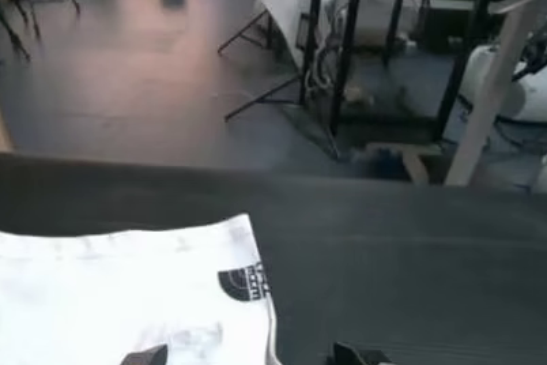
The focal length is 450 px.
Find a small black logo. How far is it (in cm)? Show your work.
Location: (242, 281)
Edge pixels: (221, 289), (265, 279)
Span in the image = √((265 − 221)² + (289 − 279)²) = 45 px
Real span ≈ 2.6 cm
Depth = focal length × real span / span in the image = 450 × 2.6 / 45 = 26.0 cm
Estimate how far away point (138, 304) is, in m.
0.242
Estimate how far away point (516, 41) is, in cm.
115.2
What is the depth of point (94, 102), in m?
2.393
